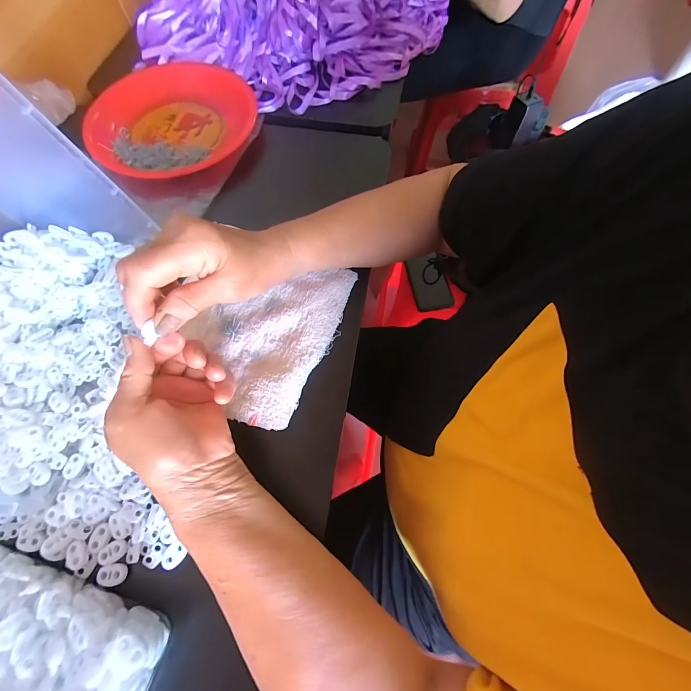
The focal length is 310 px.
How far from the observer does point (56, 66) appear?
17.81 inches

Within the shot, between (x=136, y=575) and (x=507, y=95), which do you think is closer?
(x=136, y=575)

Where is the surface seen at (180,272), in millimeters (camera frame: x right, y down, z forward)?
(-114, -50, 217)

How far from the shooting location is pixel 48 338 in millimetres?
321

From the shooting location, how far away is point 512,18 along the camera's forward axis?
0.813 meters

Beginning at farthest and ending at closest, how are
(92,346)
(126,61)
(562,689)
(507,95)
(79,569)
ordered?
(507,95)
(126,61)
(92,346)
(79,569)
(562,689)

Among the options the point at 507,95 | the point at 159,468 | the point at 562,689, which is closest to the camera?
the point at 562,689

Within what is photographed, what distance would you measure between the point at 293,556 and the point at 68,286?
35.8 centimetres

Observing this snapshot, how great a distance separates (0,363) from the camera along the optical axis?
30.2cm

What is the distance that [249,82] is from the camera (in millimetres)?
487

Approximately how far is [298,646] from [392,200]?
378mm

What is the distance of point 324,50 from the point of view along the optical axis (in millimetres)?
495

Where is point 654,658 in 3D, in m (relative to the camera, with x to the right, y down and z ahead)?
(0.121, 0.122, 0.123)

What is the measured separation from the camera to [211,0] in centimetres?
45.3

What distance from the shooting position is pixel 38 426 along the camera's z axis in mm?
283

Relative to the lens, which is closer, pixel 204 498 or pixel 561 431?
pixel 561 431

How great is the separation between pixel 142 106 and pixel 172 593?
25.52 inches

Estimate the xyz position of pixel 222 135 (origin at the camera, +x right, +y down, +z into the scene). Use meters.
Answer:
(-0.181, -0.307, 0.461)

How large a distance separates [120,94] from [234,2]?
21.4 cm

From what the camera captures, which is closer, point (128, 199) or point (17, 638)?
point (17, 638)

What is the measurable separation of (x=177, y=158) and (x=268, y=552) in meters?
0.483

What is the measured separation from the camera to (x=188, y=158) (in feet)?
1.402

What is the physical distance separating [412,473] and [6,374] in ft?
1.312
